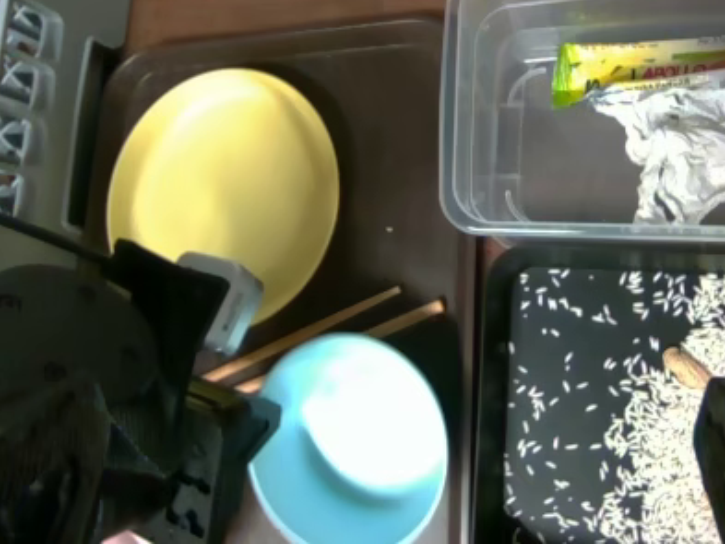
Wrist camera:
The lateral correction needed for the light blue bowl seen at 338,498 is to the left.
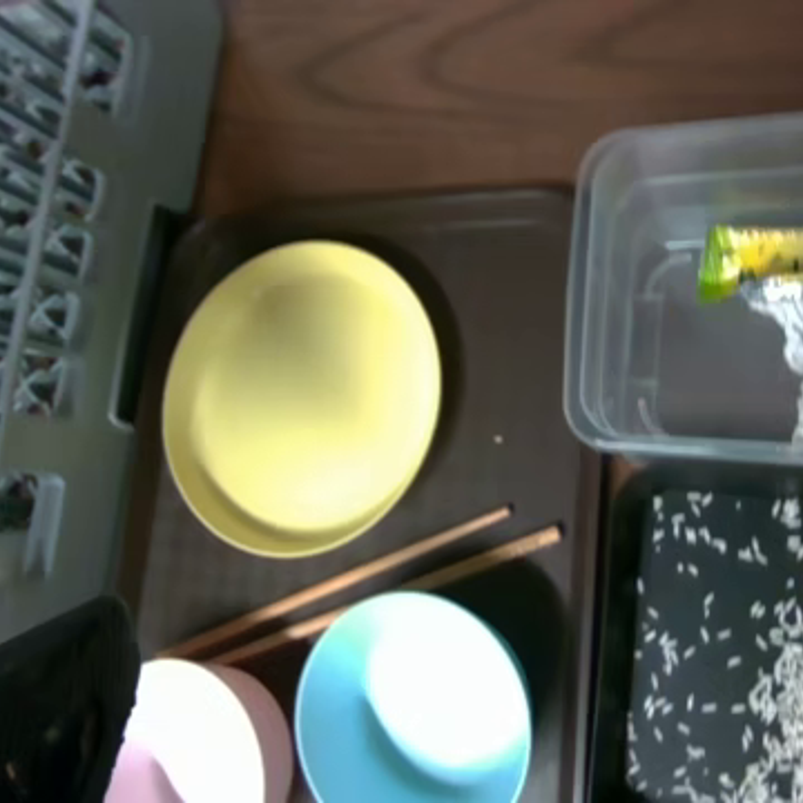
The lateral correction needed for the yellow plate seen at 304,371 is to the left.
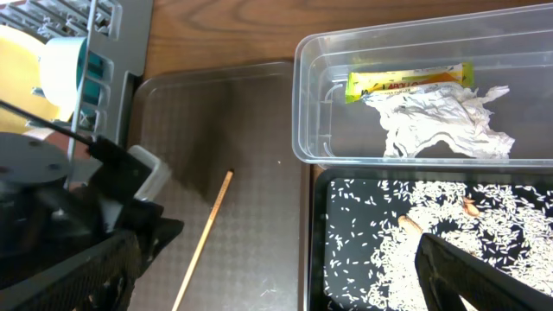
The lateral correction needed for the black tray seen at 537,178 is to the right.
